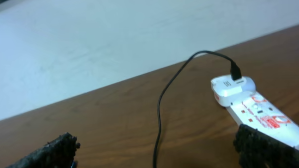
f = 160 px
the socket seen at [263, 115] z distance from camera ... 26.0 cm
direct distance point [243, 87]–the socket seen at [263, 115] ... 5.4 cm
measured depth of point [66, 130] ... 46.4 cm
point [153, 109] camera depth ... 41.0 cm
point [146, 166] z-depth ... 28.1 cm
point [243, 87] vs point [172, 83] nearer camera ... point [243, 87]
depth to point [70, 102] ... 61.4 cm
